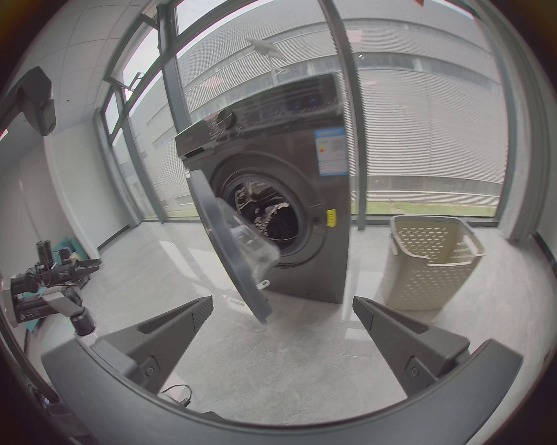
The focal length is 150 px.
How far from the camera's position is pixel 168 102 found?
0.974m

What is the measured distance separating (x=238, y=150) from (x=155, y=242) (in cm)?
204.5

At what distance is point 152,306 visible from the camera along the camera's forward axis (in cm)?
77.4

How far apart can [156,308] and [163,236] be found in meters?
1.313

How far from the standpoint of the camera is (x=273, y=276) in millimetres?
673

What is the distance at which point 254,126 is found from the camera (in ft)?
1.091

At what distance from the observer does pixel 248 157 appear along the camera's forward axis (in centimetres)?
40.0

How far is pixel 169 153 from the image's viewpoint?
4.841ft

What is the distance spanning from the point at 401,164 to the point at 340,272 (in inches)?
34.46

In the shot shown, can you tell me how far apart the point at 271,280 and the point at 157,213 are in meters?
2.457

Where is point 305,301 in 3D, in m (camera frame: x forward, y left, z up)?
(0.682, -0.132, -0.387)

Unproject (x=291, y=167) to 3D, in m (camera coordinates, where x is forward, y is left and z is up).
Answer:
(0.370, -0.031, 0.139)

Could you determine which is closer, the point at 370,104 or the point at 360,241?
the point at 370,104

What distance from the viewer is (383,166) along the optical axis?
850 mm

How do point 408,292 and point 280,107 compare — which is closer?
point 280,107

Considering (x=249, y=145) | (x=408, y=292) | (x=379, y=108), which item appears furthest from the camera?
(x=379, y=108)

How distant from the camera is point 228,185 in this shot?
48.5 cm
